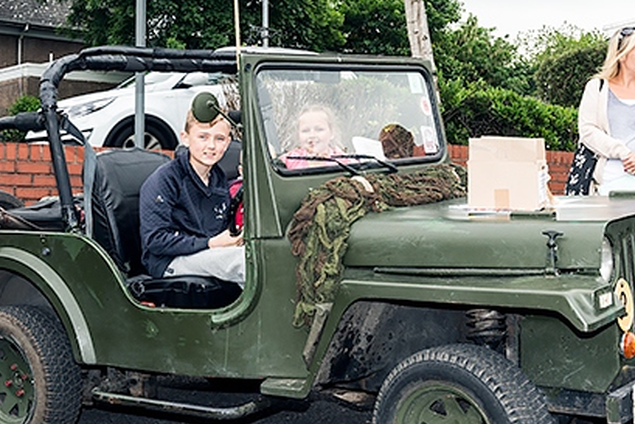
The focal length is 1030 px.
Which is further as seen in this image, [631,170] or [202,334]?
[631,170]

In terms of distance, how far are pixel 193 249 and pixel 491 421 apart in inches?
68.6

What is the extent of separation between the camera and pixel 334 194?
13.4 feet

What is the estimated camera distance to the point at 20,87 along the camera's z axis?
2830cm

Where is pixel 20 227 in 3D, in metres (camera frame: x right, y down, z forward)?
(-1.46, 0.08, 5.19)

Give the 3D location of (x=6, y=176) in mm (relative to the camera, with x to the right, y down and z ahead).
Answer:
(-2113, -242, 7200)

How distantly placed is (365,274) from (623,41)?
2.77m

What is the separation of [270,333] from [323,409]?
1580 mm

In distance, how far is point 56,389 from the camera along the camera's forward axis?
15.4 ft

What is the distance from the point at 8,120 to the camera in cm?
507

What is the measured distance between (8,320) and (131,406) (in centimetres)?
74

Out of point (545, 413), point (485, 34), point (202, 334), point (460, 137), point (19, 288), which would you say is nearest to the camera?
point (545, 413)

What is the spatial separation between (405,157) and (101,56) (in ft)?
5.00

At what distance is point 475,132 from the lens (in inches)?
457

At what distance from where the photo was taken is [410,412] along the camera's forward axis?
3708 millimetres

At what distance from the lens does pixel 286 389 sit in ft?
13.1

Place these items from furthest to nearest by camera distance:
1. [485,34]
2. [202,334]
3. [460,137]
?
[485,34] → [460,137] → [202,334]

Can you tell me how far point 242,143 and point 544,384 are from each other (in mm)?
1539

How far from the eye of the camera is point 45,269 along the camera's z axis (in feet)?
15.5

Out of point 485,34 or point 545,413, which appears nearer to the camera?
point 545,413

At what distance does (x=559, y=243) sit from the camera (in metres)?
3.46

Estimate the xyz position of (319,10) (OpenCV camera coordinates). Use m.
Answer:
(0.05, -5.57, 28.65)

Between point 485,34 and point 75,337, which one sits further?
point 485,34
